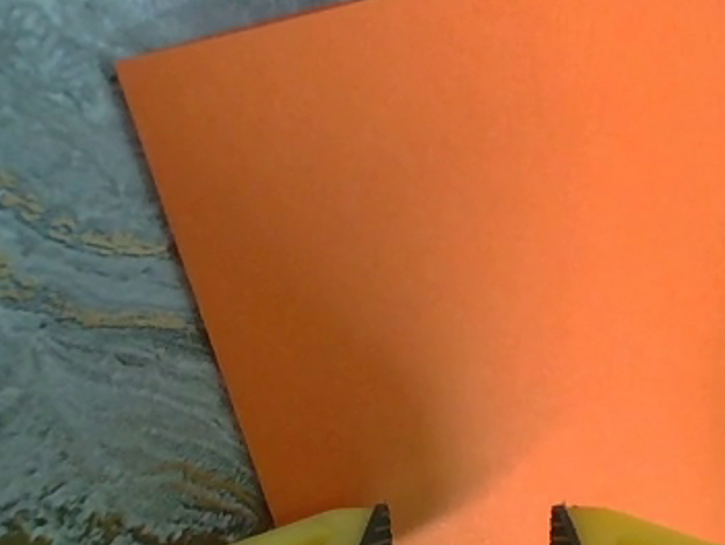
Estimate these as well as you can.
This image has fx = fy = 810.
The direct distance between the surface at (643, 465) and the surface at (104, 296) works out to 0.088 m.
The surface at (166, 71) is at a depth of 0.075 m.
From the look of it, the surface at (104, 296) is 0.076 m from the camera.
The z-distance from the camera to the surface at (236, 221) is 0.081 m.
The distance of the surface at (664, 232) from the surface at (451, 298) is about 0.042 m.
